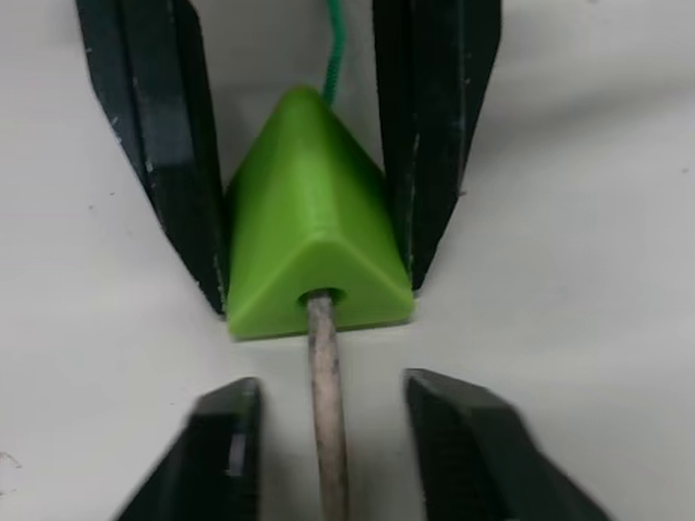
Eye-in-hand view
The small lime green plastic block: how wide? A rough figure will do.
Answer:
~26 millimetres
